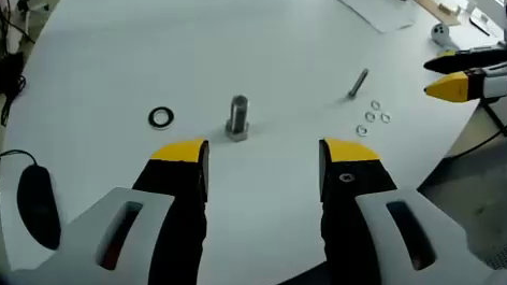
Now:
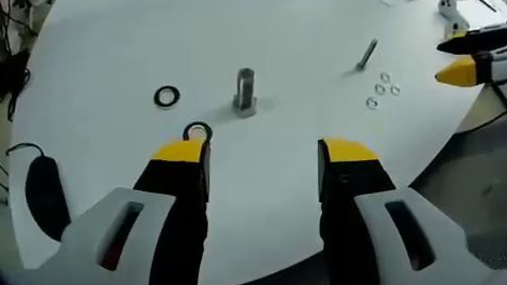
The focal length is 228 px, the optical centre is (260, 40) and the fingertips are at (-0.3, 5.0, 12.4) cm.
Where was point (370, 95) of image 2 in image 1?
[359, 122]
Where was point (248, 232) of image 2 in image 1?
[244, 246]
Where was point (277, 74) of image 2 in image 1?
[270, 100]
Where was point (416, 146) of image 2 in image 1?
[405, 170]
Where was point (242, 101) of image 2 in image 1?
[234, 126]
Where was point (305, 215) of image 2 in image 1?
[304, 225]
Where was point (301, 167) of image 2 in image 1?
[296, 184]
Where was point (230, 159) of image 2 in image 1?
[225, 179]
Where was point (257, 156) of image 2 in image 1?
[249, 178]
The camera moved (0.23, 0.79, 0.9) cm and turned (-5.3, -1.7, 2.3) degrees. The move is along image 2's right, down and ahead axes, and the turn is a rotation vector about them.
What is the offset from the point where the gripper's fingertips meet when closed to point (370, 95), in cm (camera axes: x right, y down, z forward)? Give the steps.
Match in image 1: (359, 122)
Lens distortion: too large to triangulate
Depth ≈ 30.6 cm
Right of the camera ≈ 16.4 cm
Down from the camera ≈ 8.1 cm
Offset = (right, down, depth) - fingertips = (16.4, 8.1, 30.6) - (-0.3, 5.0, 12.4) = (16.7, 3.1, 18.2) cm
If I closed now, would that point be between the fingertips? no
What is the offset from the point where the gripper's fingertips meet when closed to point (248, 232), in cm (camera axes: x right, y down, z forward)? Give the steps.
Match in image 1: (244, 246)
Lens distortion: too large to triangulate
Depth ≈ 16.7 cm
Right of the camera ≈ -1.2 cm
Down from the camera ≈ 19.1 cm
Offset = (right, down, depth) - fingertips = (-1.2, 19.1, 16.7) - (-0.3, 5.0, 12.4) = (-0.9, 14.1, 4.3) cm
If I closed now, would that point be between the fingertips? no
